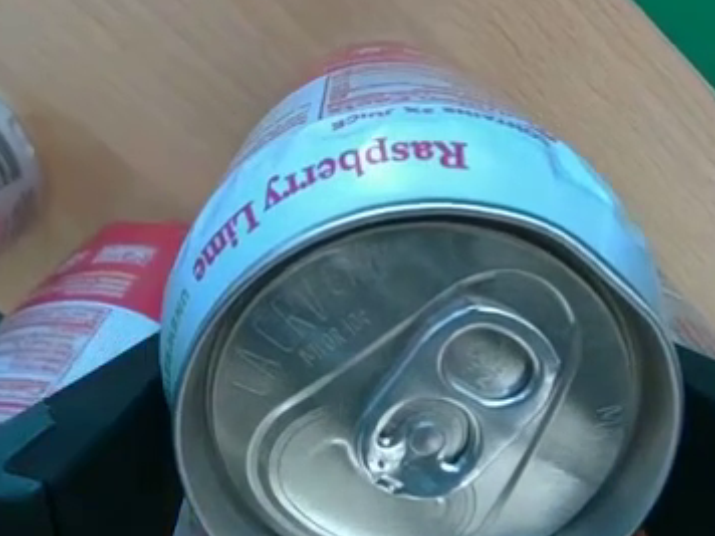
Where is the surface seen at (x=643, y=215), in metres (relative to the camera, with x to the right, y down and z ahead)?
(0.086, -0.016, 0.195)

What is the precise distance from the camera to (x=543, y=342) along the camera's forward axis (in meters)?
0.069

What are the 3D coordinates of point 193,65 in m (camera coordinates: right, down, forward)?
(-0.045, -0.056, 0.178)

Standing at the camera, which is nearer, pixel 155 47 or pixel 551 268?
pixel 551 268

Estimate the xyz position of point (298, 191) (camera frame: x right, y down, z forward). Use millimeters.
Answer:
(-6, -8, 67)

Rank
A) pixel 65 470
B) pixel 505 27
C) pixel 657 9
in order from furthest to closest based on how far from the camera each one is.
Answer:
pixel 657 9 > pixel 505 27 > pixel 65 470

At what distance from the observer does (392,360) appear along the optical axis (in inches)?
2.73

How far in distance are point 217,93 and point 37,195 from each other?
61 mm

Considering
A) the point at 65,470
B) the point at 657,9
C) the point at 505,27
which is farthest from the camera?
the point at 657,9

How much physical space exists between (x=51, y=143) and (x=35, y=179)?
0.038 ft

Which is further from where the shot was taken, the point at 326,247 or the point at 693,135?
the point at 693,135

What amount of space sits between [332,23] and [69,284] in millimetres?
95

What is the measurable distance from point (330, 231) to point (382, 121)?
17 millimetres

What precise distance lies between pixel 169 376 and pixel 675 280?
178 mm

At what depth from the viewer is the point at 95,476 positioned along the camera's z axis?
0.066 metres

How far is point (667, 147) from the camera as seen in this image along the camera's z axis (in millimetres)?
187

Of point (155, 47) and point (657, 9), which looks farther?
point (657, 9)

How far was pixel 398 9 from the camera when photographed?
0.563 feet

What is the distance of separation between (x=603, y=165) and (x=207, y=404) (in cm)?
15.3

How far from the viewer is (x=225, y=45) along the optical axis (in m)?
0.176

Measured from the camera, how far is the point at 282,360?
69 millimetres

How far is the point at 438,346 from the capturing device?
67 mm

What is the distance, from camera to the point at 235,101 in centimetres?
18.2
